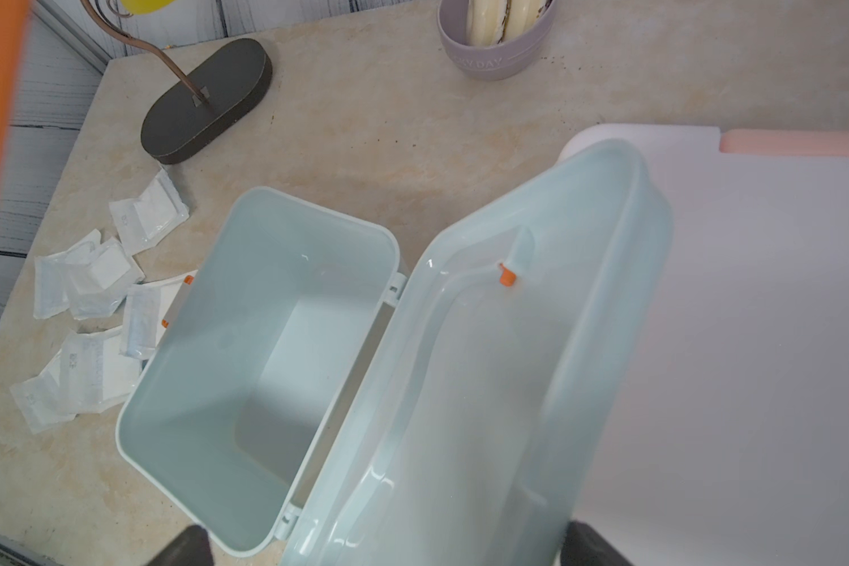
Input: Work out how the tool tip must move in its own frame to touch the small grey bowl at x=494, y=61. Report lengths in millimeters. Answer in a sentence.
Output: Using the gripper's own axes, the move from the fingertips to the small grey bowl at x=494, y=61 is 100 mm right, 126 mm up and 372 mm forward.
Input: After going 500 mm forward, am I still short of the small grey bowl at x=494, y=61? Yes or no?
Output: No
